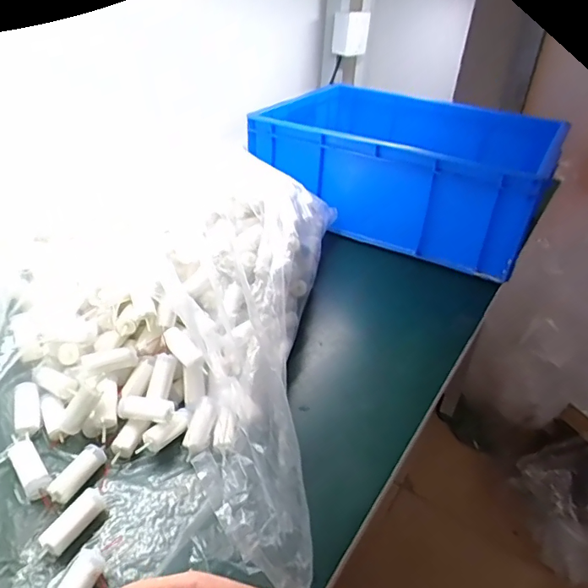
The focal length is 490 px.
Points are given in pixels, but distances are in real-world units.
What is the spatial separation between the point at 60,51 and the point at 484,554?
175.4cm

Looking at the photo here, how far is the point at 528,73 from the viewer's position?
1.424 m

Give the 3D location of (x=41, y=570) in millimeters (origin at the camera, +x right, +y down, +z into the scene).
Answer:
(-184, 202, 354)

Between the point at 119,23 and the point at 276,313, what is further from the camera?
the point at 119,23

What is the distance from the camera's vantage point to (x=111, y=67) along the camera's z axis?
1.429 m

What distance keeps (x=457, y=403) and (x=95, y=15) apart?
1532 mm

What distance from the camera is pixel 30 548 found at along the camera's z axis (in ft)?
1.194

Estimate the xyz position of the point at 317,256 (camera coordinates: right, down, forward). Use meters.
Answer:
(0.029, -0.048, 0.616)

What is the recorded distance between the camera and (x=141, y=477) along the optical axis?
1.386 feet

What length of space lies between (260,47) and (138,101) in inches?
17.26

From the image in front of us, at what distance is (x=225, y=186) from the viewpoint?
635mm

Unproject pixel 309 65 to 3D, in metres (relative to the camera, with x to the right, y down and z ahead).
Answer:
(0.039, -0.572, 1.215)

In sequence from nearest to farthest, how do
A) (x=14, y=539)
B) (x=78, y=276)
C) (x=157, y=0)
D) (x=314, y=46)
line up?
(x=14, y=539) → (x=78, y=276) → (x=314, y=46) → (x=157, y=0)

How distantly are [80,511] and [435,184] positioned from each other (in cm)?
59.2

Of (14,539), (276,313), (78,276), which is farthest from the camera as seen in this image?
(78,276)

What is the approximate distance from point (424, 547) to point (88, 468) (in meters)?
1.083

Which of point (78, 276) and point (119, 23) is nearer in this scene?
point (78, 276)

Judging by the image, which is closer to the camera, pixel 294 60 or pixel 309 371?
pixel 309 371

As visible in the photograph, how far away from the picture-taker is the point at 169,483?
41.9 centimetres

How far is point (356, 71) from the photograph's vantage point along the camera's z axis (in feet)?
4.040

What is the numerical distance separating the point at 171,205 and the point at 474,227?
423 mm

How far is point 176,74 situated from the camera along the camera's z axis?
143.1 centimetres

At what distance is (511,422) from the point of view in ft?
4.425
